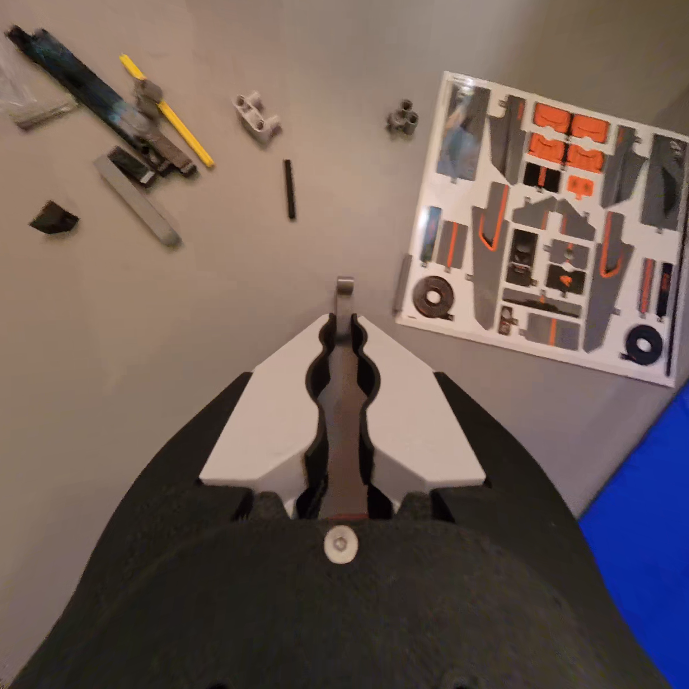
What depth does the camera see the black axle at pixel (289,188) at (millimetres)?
I'd estimate 153 mm.
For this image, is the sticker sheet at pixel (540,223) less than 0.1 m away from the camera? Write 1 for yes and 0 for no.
0
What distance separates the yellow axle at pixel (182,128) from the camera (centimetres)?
The camera is 15.1 cm from the yellow axle at pixel (182,128).
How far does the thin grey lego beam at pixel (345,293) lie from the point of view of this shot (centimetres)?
15.6 cm.
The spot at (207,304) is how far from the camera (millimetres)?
Approximately 152 mm.
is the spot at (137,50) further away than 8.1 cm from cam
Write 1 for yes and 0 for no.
1
